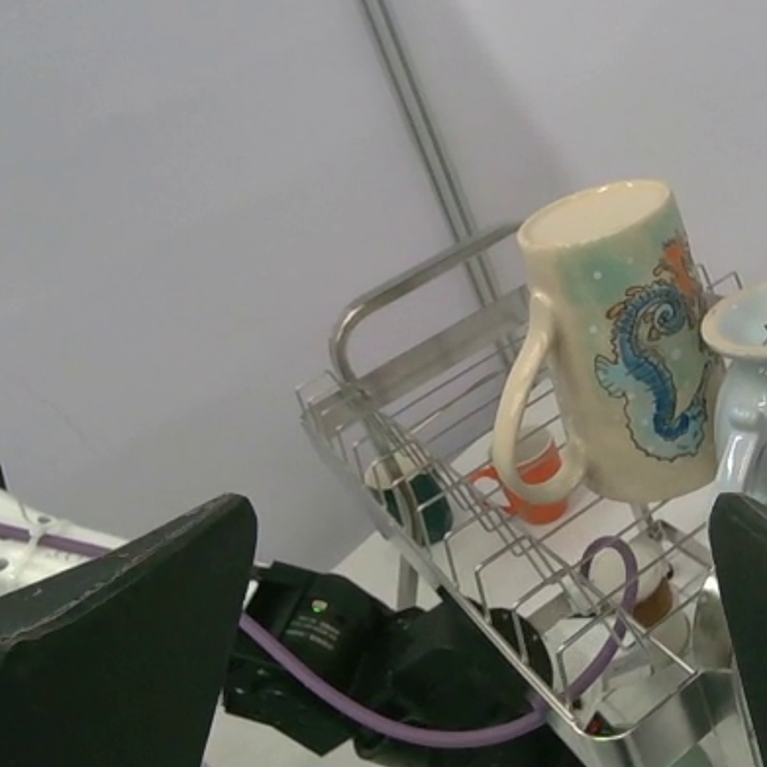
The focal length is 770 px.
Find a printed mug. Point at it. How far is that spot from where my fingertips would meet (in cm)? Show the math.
Where the fingertips would meet: at (480, 507), depth ≈ 14.9 cm
Printed mug: at (611, 269), depth ≈ 33.0 cm
Forward = object depth - fingertip depth = 33.0 - 14.9 = 18.1 cm
Right of the fingertips ≈ 5.1 cm
Down from the fingertips ≈ -7.7 cm
Distance = √(forward² + right² + down²) = √(18.1² + 5.1² + (-7.7)²) = 20.3 cm
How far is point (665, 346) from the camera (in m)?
0.348
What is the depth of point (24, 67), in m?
0.744
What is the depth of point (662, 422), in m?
0.362
